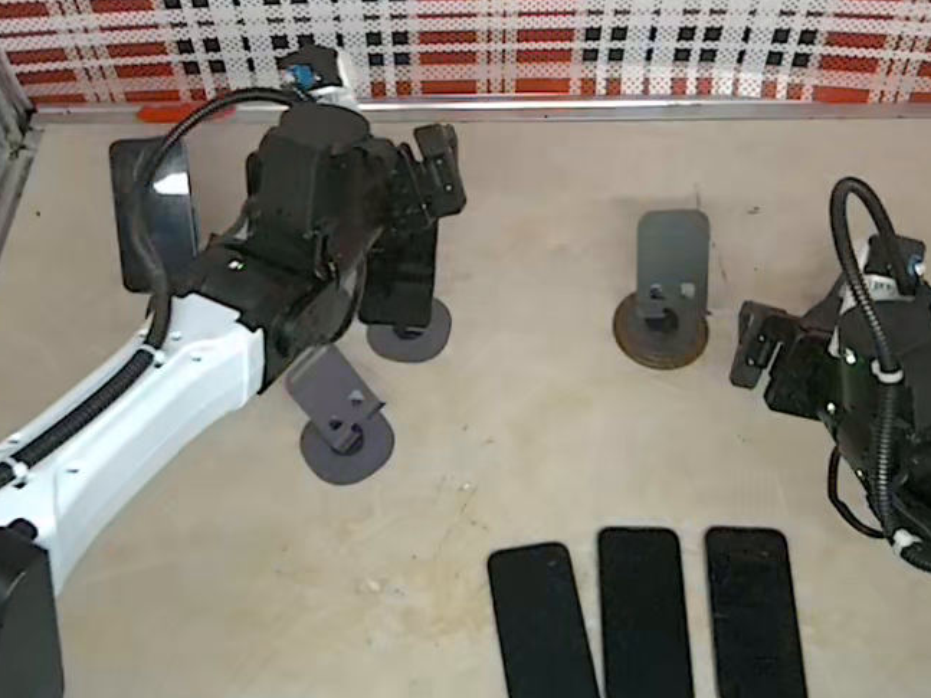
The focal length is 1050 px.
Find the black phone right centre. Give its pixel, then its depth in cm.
(642, 573), 87.7 cm
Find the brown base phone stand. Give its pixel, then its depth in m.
(665, 323), 1.030 m
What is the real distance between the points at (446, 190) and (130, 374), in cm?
29.5
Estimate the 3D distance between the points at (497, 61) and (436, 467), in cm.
51.7
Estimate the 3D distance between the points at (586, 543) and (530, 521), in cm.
5.2
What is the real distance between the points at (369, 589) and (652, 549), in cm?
24.1
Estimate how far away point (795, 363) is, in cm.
74.9
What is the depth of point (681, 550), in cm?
89.1
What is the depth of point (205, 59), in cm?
123.9
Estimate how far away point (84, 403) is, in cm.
51.6
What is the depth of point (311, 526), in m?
0.919
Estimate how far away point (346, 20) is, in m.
1.197
